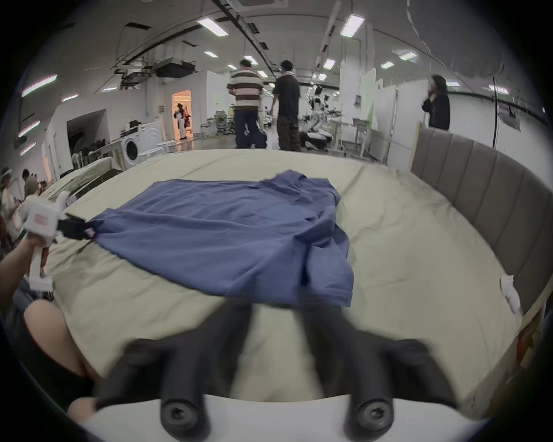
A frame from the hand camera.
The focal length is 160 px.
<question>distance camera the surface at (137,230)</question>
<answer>27.9 cm.</answer>
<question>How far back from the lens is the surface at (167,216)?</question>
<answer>30.3 cm.</answer>
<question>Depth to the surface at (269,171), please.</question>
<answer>59.9 cm.</answer>
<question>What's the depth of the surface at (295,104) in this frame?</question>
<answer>217.7 cm.</answer>
